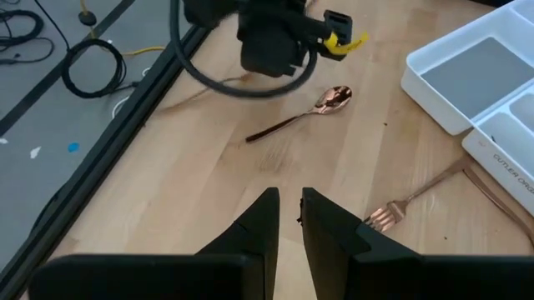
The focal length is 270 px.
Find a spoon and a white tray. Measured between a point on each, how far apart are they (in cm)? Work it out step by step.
Spoon: pixel (335, 99), depth ≈ 37.5 cm
White tray: pixel (468, 78), depth ≈ 41.0 cm
Gap across the image ≈ 21.8 cm
Depth gap = 41.0 - 37.5 = 3.5 cm
Straight-line distance = √(gap across the image² + depth gap²) = √(21.8² + 3.5²) = 22.1 cm
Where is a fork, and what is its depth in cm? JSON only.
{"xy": [390, 213], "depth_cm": 31.3}
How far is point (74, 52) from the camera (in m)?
1.215
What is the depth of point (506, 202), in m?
0.330
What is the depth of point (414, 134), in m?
0.368
